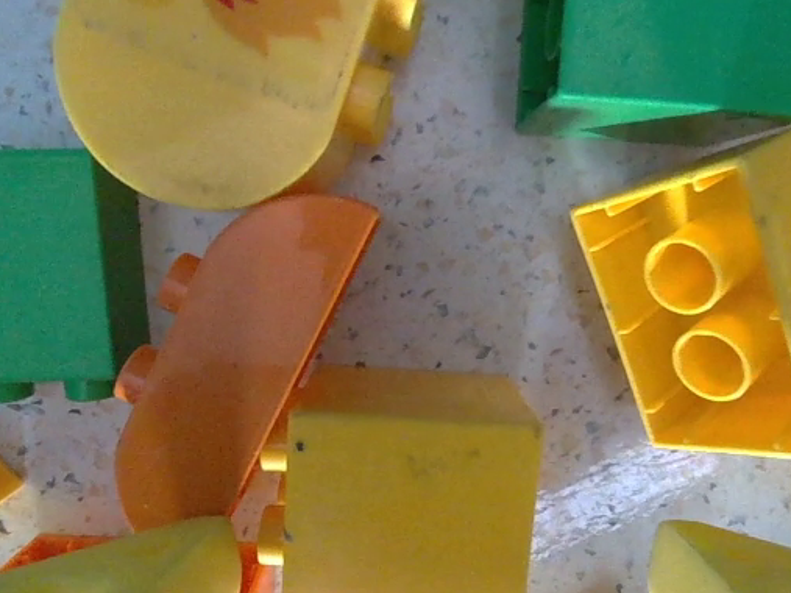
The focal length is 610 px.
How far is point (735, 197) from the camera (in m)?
0.090
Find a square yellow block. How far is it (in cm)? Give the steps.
Pixel: (414, 467)
Opposite edges: (287, 483), (533, 496)
Span in pixels = sqrt((533 - 287)^2 + (496 - 483)^2) = 246 px
Actual span: about 3.7 cm
Distance from the camera = focal length * actual span / span in pixels = 610 * 3.7 / 246 = 9.2 cm
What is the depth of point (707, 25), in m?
0.082
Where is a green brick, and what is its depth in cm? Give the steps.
Pixel: (39, 292)
Opposite edges: (41, 152), (41, 381)
Span in pixels = 381 - 152 = 229 px
Actual span: about 3.8 cm
Distance from the camera = focal length * actual span / span in pixels = 610 * 3.8 / 229 = 10.1 cm
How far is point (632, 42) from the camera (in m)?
0.082
